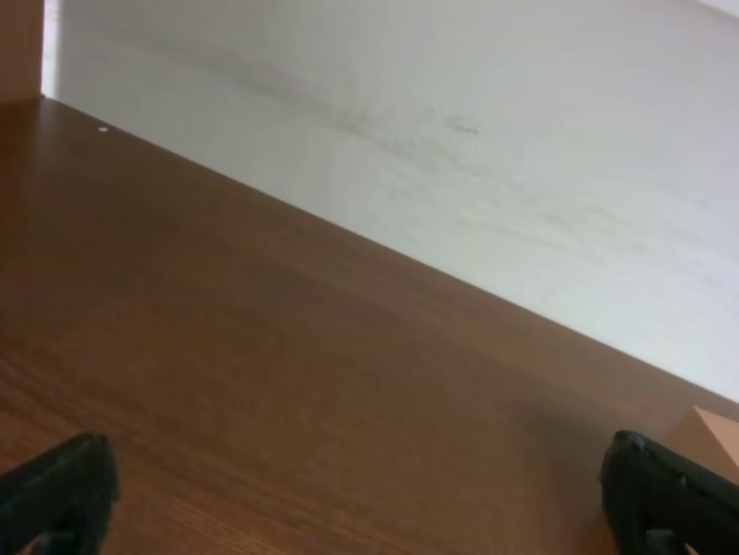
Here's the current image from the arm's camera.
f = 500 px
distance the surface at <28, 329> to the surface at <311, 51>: 41.6 cm
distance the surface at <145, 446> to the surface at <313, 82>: 44.9 cm
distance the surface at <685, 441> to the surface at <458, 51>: 42.5 cm
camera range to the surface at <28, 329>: 31.9 cm
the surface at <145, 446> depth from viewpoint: 27.8 cm
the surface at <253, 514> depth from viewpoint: 26.7 cm
